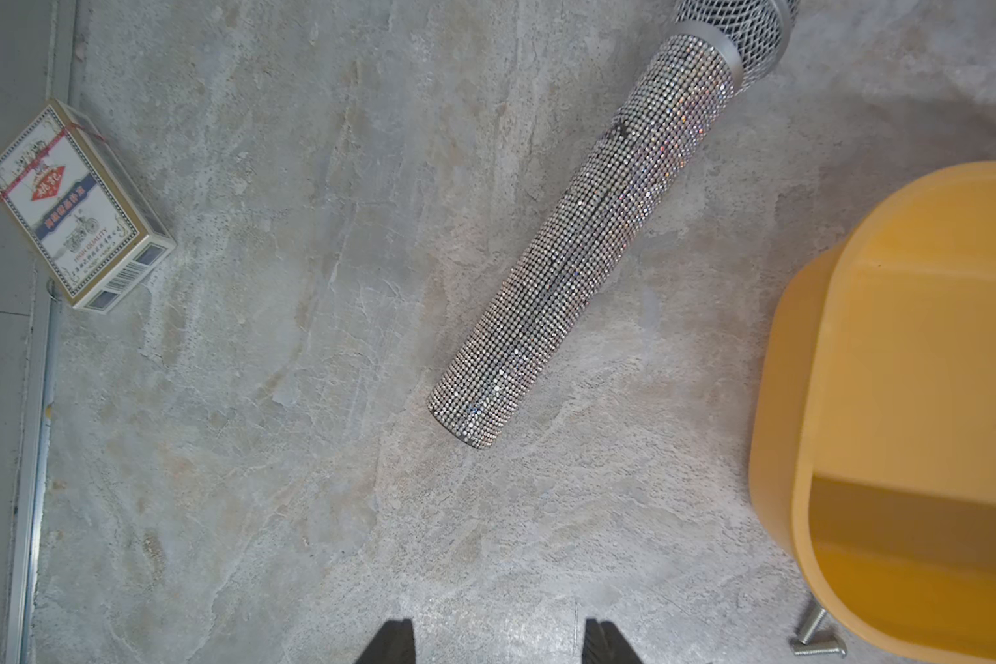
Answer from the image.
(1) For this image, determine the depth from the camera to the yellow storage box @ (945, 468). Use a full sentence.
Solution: Judging by eye, the yellow storage box is 8.1 inches from the camera.
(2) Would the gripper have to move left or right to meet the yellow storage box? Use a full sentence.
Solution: To grasp the yellow storage box, the jaws have to slide right.
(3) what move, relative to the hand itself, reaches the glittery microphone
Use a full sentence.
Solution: Relative to the gripper's fingertips, the glittery microphone is positioned 3.5 inches right, 4.8 inches up and 5.9 inches forward.
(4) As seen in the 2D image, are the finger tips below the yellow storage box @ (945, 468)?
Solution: Yes.
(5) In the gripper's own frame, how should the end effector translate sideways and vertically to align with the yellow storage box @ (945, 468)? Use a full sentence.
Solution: The in-plane displacement from the gripper axis to the yellow storage box @ (945, 468) amounts to 8.3 inches right and 1.5 inches down.
